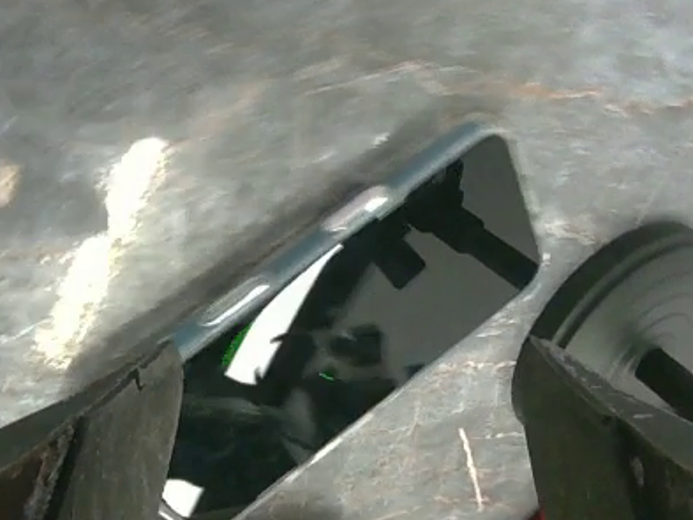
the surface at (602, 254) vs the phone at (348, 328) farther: surface at (602, 254)
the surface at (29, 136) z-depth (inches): 6
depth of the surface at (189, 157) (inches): 7
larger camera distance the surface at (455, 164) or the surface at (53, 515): surface at (455, 164)
